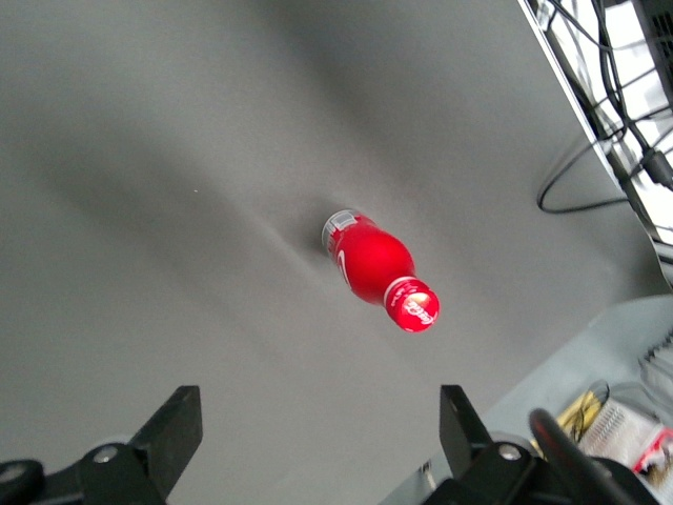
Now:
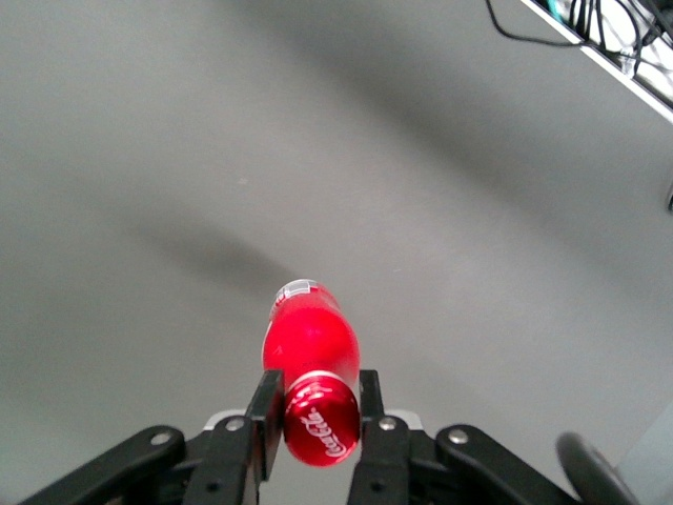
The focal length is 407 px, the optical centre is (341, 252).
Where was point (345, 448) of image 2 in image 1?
moved
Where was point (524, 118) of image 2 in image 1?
[411, 29]
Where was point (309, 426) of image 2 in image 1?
moved
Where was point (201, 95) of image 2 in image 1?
out of view
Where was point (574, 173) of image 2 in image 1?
[452, 125]
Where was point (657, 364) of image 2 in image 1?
[479, 375]
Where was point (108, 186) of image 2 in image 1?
out of view
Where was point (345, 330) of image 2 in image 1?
moved
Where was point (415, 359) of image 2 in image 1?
[194, 317]
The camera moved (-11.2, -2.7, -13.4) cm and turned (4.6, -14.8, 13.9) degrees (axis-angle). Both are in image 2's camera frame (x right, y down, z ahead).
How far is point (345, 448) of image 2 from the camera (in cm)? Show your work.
Match in image 1: it moved, so can't triangulate
Depth ≈ 13.5 cm
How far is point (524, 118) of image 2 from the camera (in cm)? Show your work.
Match in image 1: (411, 29)
Lens distortion: small
Corrected for the turn = (411, 29) rotated by (-4.6, 14.8, -13.9) degrees = (465, 34)
Shift in y = 34 - 118 = -84 px
Pixels from centre = 34 - 252 = -218 px
Depth = (focal length × move down - pixels from centre × move ahead) / shift = (407 × (-2.7) - (-218) × (-13.4)) / (-84) = (-1098.9 - 2921.2) / (-84) = -4020.1 / (-84) = 47.9 cm
